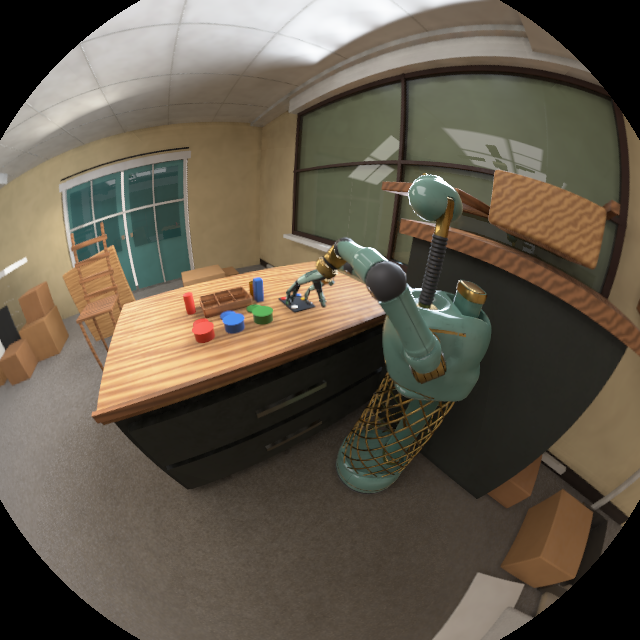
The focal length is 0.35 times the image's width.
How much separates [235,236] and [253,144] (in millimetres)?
1896

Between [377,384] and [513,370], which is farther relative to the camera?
[377,384]

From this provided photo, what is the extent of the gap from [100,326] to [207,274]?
169.4 cm

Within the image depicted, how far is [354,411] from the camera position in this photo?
154.0cm

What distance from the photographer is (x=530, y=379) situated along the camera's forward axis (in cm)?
59.5

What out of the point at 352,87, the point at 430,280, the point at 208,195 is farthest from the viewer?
the point at 208,195

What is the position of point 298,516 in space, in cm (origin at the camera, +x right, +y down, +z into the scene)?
(-11.7, 106.5, 86.1)

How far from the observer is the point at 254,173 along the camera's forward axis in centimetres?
346.5

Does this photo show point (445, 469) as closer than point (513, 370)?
No

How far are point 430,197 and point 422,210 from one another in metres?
0.041

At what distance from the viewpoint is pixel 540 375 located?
55.4 centimetres

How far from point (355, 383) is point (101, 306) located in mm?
2350

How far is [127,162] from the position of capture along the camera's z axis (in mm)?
1959

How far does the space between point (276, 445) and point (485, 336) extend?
1.085m

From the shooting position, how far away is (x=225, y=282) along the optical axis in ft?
4.556

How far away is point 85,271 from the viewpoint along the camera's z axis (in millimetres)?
1493

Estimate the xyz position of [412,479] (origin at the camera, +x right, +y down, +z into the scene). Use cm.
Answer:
(57.9, 99.9, 104.8)

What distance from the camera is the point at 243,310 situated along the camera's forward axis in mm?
1073

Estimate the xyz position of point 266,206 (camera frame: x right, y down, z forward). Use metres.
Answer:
(-0.987, -2.094, 3.632)

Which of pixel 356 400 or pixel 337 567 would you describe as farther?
pixel 356 400

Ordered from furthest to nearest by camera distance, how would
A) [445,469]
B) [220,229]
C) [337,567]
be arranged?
[220,229], [445,469], [337,567]

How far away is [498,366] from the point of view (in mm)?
724

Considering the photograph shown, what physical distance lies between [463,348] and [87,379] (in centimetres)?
300.5
